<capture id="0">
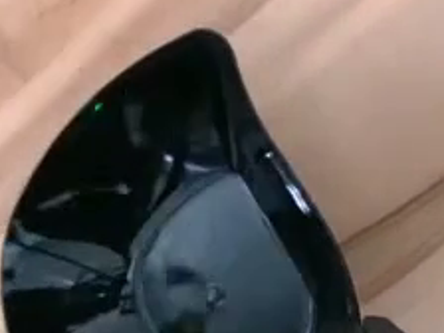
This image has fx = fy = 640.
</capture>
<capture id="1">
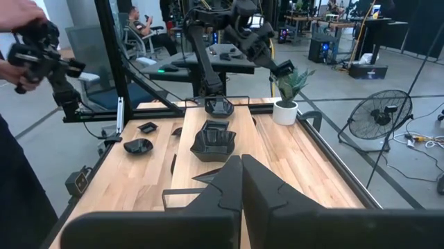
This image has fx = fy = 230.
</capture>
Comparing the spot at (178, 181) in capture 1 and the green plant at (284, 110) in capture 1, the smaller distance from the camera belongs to the spot at (178, 181) in capture 1.
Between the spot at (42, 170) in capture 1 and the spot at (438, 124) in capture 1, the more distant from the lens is the spot at (438, 124) in capture 1.
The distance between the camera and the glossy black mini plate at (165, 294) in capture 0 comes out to 13 cm.
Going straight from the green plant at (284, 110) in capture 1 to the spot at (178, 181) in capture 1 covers 59 cm.
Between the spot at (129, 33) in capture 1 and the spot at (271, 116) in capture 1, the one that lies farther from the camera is the spot at (129, 33) in capture 1.
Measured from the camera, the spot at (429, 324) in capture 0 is 15 cm away.
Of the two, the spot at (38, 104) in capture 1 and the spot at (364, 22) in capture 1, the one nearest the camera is the spot at (38, 104) in capture 1.
